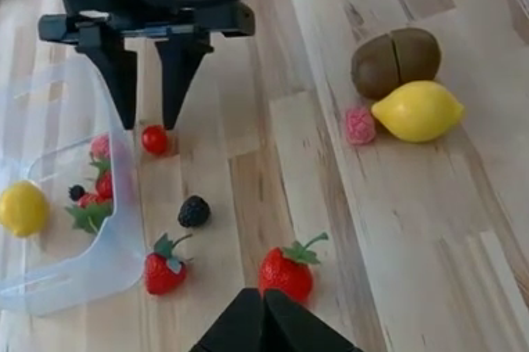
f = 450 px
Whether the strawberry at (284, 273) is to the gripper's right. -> yep
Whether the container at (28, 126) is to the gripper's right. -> nope
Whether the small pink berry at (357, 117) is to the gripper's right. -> yep
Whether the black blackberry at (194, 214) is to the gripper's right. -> nope
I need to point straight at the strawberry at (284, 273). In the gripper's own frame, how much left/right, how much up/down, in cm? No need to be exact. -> 3 cm right / 7 cm down
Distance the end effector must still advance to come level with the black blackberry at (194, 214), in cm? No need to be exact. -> about 24 cm
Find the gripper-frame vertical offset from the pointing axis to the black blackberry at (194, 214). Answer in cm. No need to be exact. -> 5 cm down
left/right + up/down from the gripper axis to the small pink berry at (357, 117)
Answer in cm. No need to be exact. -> 9 cm right / 2 cm up
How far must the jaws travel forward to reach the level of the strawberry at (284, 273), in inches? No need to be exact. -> about 7 in
